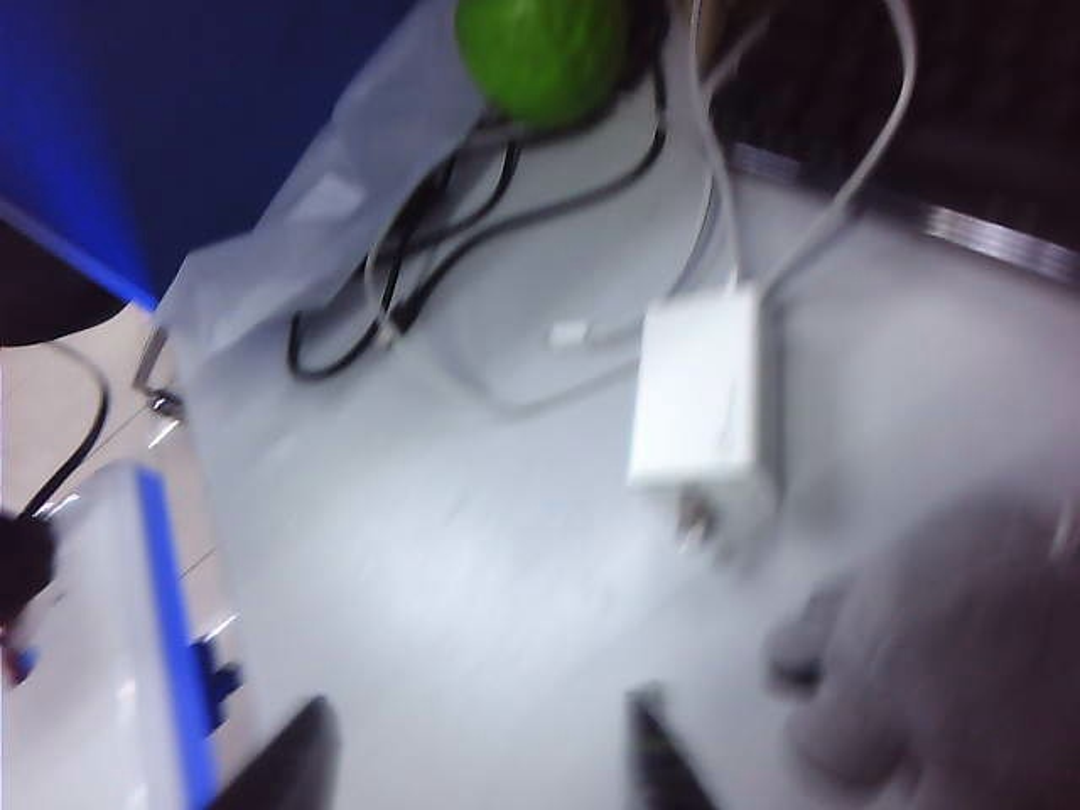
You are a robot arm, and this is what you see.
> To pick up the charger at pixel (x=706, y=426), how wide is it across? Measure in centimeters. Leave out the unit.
4.6
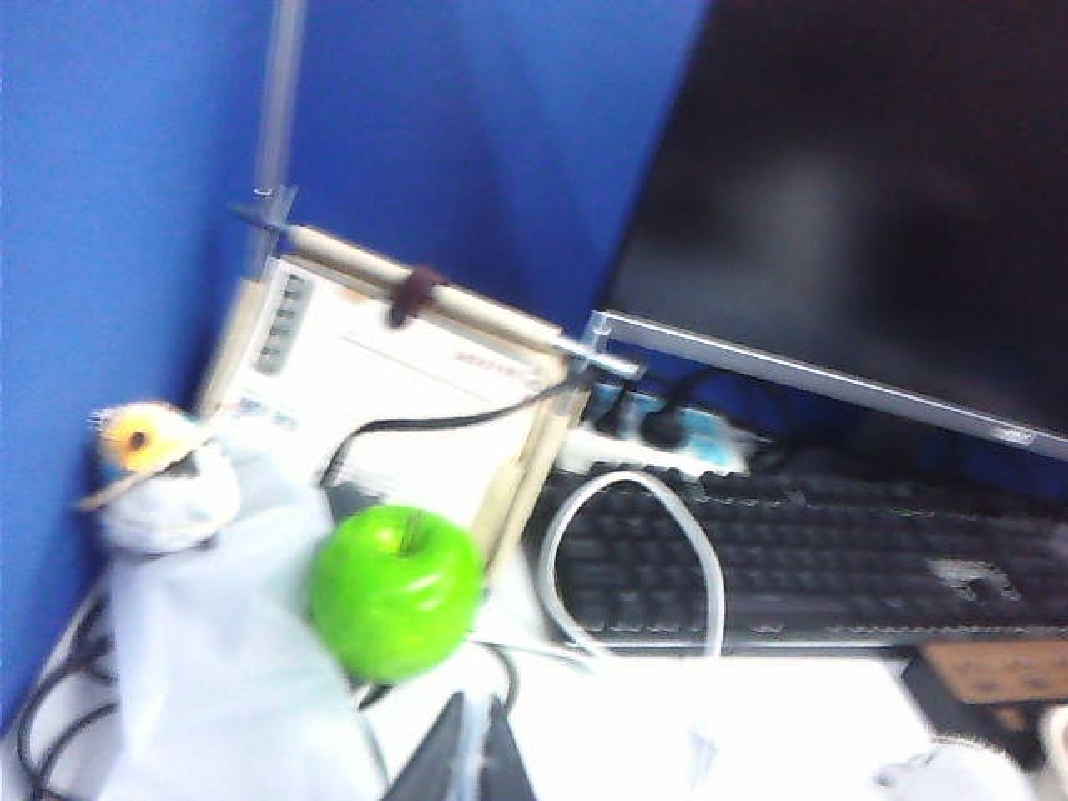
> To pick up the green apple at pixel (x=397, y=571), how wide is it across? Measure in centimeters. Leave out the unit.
7.7
